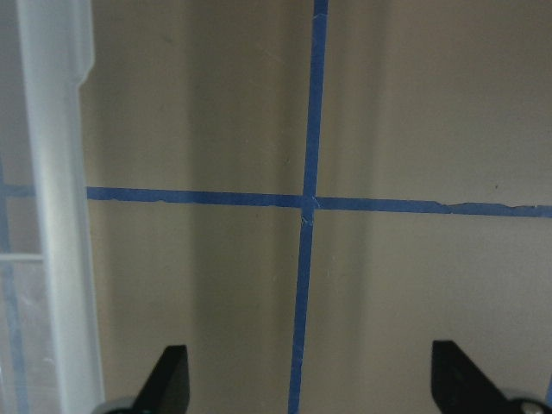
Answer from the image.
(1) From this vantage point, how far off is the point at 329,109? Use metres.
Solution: About 0.299 metres from the camera.
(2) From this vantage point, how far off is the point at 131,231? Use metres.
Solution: About 0.316 metres from the camera.
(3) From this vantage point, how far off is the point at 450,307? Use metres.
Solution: About 0.342 metres from the camera.
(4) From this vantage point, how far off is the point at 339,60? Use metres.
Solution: About 0.292 metres from the camera.
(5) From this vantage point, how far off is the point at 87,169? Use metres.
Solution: About 0.303 metres from the camera.
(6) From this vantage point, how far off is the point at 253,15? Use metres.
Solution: About 0.282 metres from the camera.
